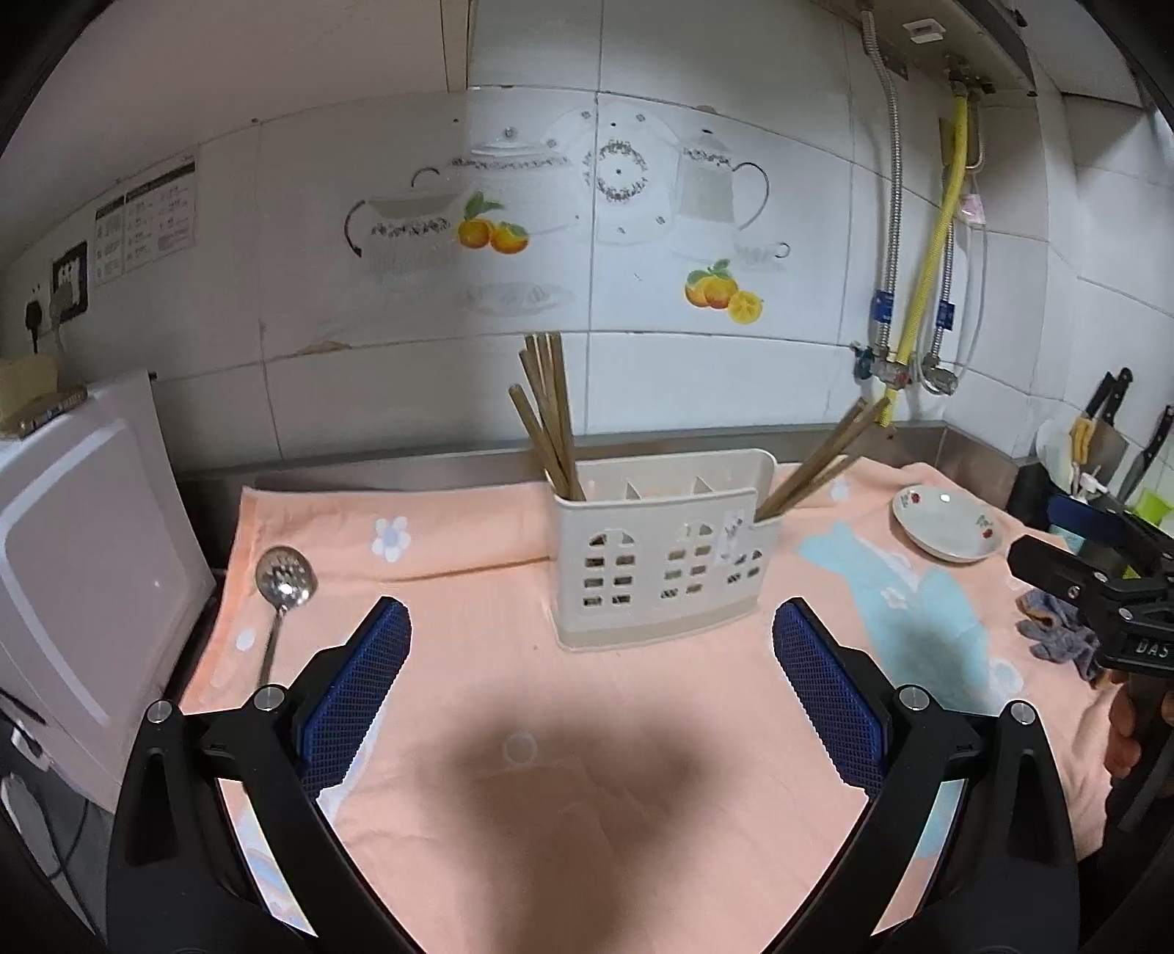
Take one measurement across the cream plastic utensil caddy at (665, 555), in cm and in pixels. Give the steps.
Physical span ≈ 15.5 cm
Edges: (658, 456), (672, 637)
Span in pixels = √((672 - 658)² + (637 - 456)²) = 182 px
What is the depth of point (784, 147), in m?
0.375
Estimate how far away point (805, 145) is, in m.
0.377
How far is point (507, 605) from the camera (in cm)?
39.9
